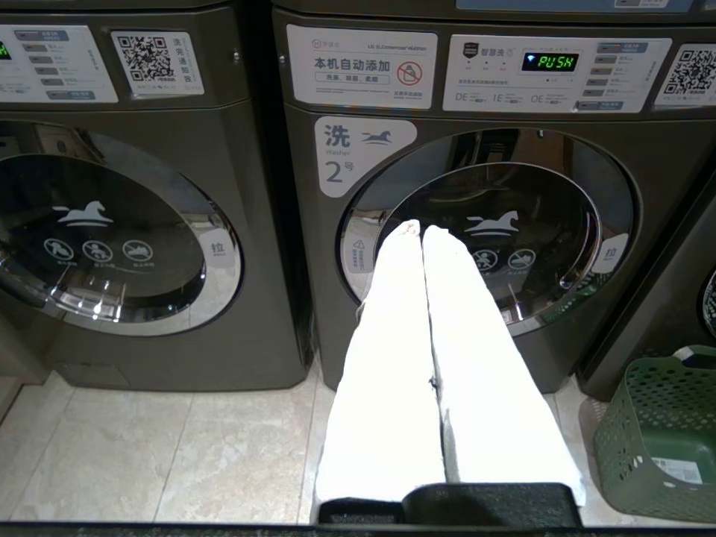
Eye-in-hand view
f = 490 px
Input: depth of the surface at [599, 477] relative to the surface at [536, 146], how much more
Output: approx. 440 mm
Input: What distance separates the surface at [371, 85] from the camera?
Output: approx. 670 mm
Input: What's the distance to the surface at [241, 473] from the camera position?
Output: approx. 1226 mm
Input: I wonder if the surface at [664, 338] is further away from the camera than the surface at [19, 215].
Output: yes
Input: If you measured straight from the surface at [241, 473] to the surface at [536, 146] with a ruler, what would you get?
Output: approx. 1014 mm
